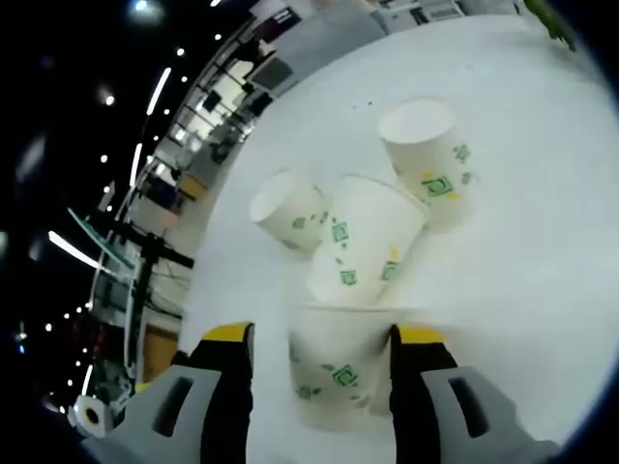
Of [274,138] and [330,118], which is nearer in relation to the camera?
[330,118]

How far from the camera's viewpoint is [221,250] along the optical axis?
0.380 meters

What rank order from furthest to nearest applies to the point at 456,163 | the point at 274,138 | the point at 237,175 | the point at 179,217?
the point at 179,217 > the point at 237,175 > the point at 274,138 > the point at 456,163

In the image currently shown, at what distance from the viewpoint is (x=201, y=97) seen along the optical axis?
11.631 ft

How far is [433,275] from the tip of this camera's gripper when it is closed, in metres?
0.076

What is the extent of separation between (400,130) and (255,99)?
4.400m

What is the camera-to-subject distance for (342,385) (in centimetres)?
9.0

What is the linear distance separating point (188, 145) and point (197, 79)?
1.754m

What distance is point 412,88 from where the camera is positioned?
0.789 feet

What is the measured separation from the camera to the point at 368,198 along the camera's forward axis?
0.384ft

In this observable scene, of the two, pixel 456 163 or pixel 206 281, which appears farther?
pixel 206 281

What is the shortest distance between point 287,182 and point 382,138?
7.9 centimetres

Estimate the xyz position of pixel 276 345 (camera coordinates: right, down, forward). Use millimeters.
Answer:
(-47, 117, 191)

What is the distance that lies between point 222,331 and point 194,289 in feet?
1.353

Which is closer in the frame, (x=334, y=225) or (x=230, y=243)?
(x=334, y=225)

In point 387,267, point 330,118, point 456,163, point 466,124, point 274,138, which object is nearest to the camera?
point 456,163

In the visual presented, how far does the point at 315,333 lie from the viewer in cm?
9.4

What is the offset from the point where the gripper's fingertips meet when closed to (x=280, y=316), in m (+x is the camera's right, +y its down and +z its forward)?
(-0.055, 0.033, 0.079)

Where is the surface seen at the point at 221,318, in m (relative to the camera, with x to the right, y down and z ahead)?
(-0.158, 0.133, 0.281)

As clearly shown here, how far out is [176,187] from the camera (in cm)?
388.8

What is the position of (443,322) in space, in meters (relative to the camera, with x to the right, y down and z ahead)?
(0.083, 0.059, 0.111)

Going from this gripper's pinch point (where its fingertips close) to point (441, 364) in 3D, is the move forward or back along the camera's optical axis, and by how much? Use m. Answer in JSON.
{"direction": "back", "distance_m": 0.067}

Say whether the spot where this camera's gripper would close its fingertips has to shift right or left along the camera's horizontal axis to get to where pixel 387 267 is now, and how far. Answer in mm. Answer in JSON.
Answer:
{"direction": "right", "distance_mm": 30}

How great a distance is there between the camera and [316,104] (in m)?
0.433

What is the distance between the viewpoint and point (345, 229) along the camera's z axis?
0.121 metres

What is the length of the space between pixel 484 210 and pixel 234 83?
5401 millimetres

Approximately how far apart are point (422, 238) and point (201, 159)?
5045 millimetres
